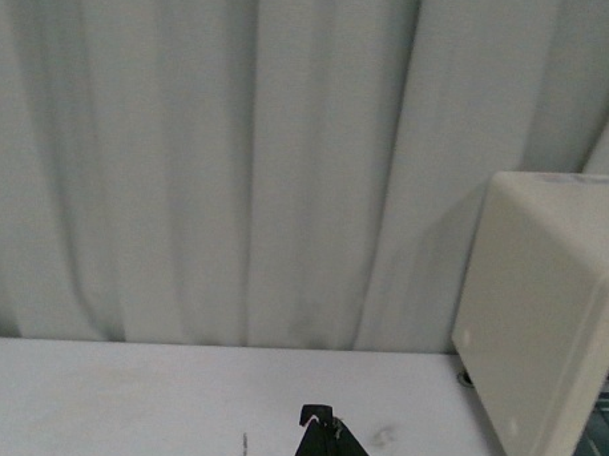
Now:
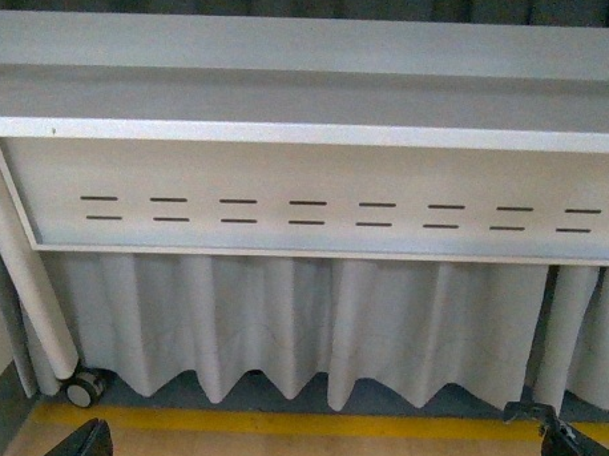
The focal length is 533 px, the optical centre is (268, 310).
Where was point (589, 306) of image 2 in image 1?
hidden
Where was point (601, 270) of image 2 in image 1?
out of view
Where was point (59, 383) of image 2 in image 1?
hidden
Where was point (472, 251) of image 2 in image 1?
hidden
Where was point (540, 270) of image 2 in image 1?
hidden
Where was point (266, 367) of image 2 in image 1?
hidden
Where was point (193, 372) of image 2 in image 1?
hidden
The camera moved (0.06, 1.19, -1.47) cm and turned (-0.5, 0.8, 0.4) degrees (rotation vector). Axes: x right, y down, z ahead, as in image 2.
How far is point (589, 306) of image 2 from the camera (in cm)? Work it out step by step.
Match in image 1: hidden, so can't triangulate
Depth by eye ≈ 81.4 cm
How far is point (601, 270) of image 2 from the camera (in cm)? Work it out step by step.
Match in image 1: out of view, so can't triangulate
Depth by eye ≈ 77.9 cm
